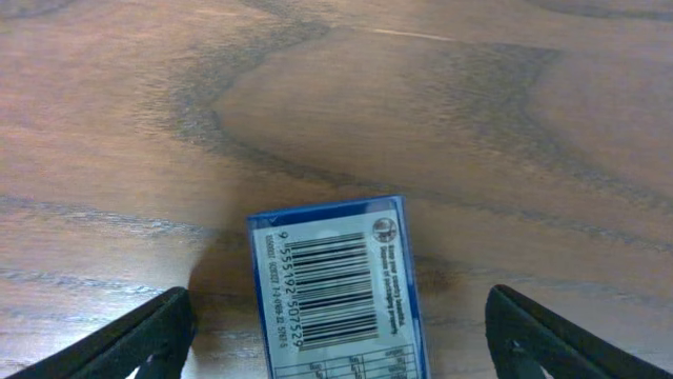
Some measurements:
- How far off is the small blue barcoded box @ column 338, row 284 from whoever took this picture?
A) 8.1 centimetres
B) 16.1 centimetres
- A
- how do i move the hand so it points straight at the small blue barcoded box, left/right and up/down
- 0.1 centimetres right / 1.7 centimetres up.
